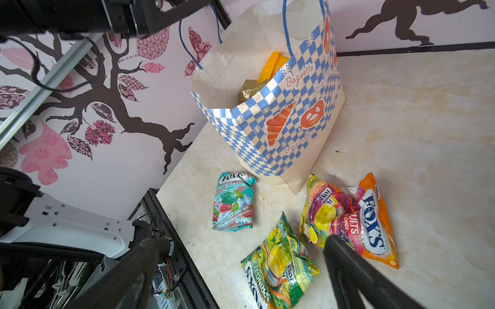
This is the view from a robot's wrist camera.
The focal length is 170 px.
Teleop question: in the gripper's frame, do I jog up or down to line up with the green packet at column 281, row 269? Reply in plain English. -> Move down.
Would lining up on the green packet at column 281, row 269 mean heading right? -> Yes.
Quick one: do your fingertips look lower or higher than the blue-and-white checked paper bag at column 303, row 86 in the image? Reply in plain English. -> The fingertips are lower in the image.
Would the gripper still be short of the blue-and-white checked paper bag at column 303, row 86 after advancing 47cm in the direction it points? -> No.
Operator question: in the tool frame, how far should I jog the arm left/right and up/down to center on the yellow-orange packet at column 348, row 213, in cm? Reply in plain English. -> Go 18.8cm right and 14.3cm down.
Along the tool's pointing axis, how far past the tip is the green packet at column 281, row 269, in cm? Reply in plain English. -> The green packet at column 281, row 269: 12.2cm.
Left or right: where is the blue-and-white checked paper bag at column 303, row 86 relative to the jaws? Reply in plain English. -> Confirmed: right.
